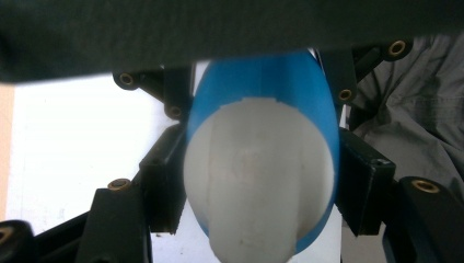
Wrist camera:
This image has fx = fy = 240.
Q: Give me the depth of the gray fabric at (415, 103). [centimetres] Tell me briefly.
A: Maybe 43.7 cm.
